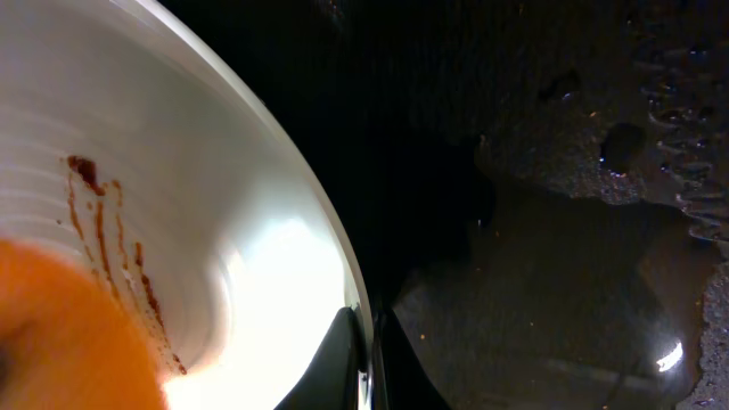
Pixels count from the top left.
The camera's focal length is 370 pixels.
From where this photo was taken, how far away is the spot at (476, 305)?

Approximately 9.9 cm.

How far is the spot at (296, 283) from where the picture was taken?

9.7 cm, roughly.

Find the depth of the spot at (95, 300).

10.7 cm, roughly.

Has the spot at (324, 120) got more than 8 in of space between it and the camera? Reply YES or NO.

NO

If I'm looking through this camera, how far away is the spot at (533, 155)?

7.9 cm or so.

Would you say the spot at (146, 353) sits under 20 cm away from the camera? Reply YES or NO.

YES

